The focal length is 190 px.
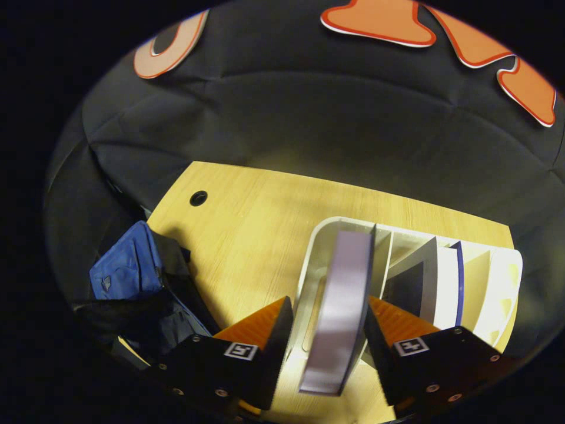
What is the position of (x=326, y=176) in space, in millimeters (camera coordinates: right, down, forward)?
(107, -100, 454)

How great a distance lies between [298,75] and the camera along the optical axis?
195mm

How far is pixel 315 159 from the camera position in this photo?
0.393 meters

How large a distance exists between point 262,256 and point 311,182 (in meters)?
0.241

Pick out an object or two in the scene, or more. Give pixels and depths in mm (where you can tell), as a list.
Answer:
- pale grey book (341, 306): 111 mm
- bookshelf (499, 288)
- schoolbag (126, 274)

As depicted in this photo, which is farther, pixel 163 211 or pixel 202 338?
pixel 163 211

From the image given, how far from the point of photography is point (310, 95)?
0.224 metres

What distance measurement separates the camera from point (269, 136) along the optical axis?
1.177 ft

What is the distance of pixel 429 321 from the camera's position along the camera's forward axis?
3.27 inches

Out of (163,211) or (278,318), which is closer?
(278,318)

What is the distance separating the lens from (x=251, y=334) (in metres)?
0.085

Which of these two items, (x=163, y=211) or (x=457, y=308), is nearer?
(x=457, y=308)

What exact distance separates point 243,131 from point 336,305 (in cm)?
38.7

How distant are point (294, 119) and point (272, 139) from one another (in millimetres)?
90

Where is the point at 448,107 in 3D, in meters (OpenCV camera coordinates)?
(0.205, -0.164, 0.137)

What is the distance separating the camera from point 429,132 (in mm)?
194

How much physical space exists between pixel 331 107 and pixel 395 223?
0.322m

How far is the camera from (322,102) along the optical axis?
230 mm
